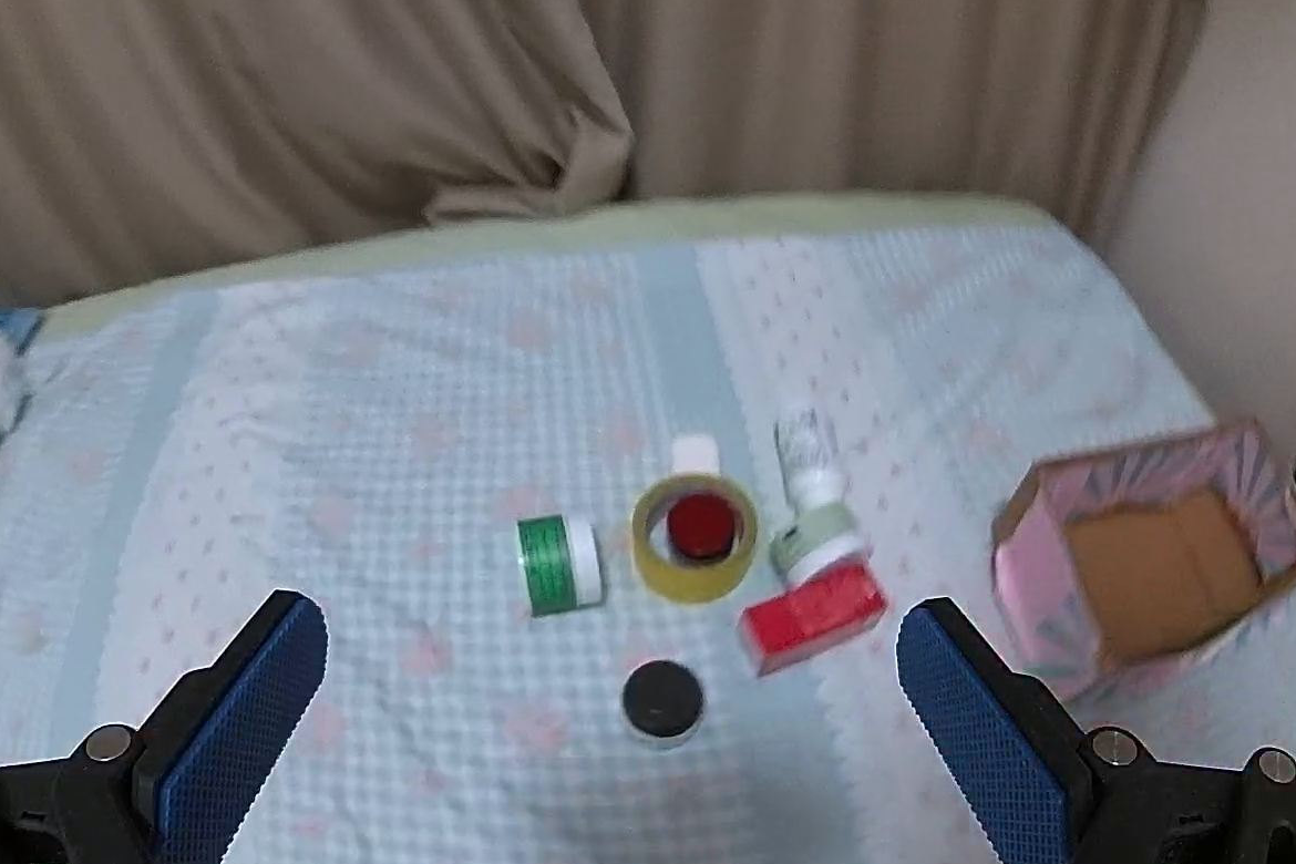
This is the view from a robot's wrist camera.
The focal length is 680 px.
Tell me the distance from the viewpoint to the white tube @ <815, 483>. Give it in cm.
52.6 centimeters
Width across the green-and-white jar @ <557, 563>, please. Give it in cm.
5.8 centimeters
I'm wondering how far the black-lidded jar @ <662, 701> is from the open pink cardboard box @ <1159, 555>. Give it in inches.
18.9 inches
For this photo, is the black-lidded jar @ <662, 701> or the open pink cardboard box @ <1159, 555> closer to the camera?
the black-lidded jar
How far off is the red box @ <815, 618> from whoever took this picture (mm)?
447 millimeters
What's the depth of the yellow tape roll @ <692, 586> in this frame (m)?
0.492 meters
